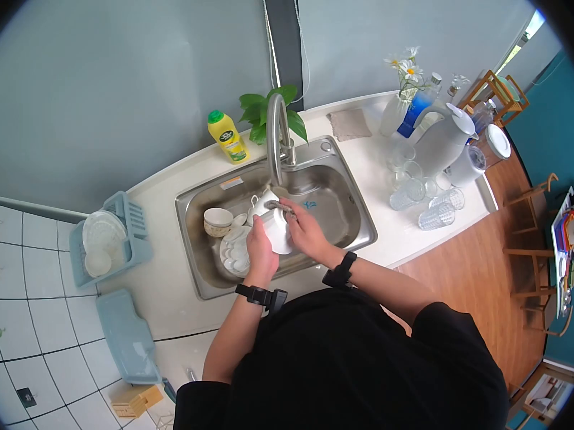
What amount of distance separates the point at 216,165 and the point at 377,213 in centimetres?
56.1

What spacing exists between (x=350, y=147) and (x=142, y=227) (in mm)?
796

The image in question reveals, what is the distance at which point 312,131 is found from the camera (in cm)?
74.4

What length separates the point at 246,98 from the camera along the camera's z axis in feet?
1.829

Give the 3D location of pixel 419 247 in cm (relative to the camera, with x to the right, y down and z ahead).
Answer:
(43.1, 9.8, 61.6)

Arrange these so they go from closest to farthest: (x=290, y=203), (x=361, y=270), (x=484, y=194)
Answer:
(x=361, y=270)
(x=290, y=203)
(x=484, y=194)

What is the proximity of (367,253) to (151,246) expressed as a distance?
75.0 centimetres

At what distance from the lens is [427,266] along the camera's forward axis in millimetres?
1318

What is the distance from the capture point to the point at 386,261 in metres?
0.615

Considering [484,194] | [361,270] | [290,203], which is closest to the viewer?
[361,270]

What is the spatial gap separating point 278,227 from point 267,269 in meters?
0.096

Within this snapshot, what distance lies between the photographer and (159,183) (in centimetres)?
72.7

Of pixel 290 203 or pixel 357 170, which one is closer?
pixel 290 203

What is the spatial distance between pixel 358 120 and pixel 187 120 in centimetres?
63.8

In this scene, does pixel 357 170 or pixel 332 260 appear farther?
pixel 357 170

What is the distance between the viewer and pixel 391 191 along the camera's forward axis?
26.43 inches

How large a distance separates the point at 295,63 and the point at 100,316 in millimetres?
1190

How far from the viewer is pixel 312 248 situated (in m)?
0.451

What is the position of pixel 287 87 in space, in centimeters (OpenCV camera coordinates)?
(0.6, -38.5, 58.6)

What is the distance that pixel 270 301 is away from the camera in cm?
44.5

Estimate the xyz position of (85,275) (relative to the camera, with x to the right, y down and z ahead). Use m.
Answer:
(-0.830, 0.238, 0.599)

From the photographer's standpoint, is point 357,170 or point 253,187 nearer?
point 357,170

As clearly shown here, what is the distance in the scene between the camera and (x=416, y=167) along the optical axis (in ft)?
1.936
